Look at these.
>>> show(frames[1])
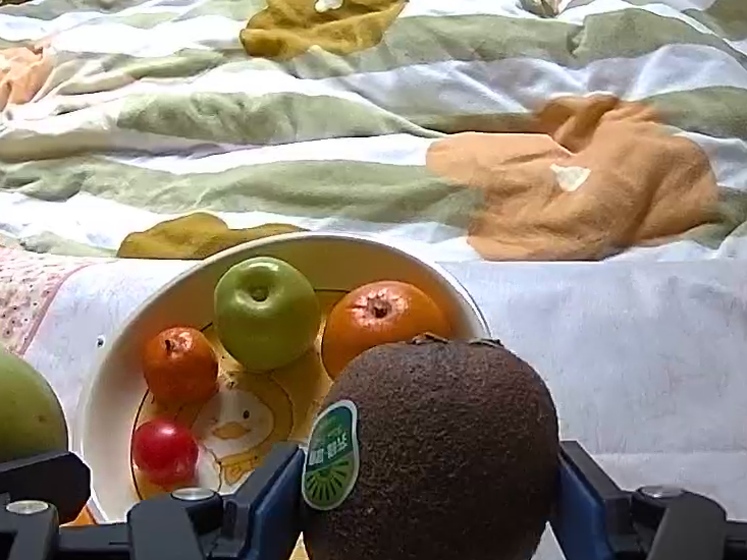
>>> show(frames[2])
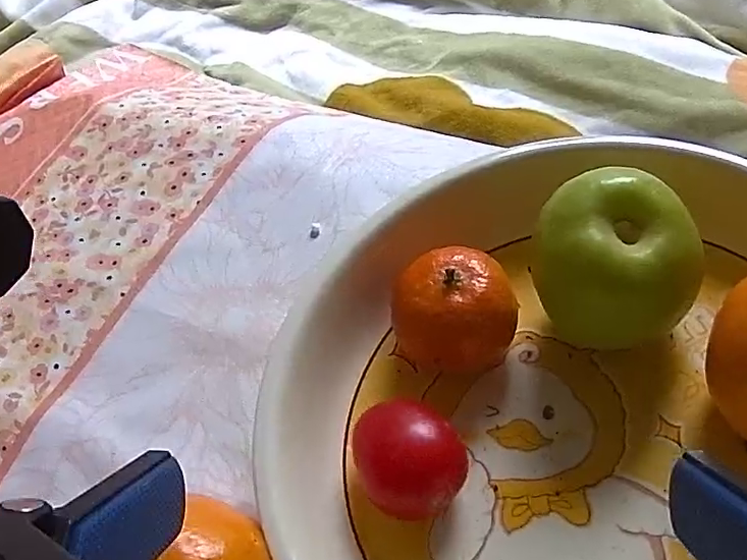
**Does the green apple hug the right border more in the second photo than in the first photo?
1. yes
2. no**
1

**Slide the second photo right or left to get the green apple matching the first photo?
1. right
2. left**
2

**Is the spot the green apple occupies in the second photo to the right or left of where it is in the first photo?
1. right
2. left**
1

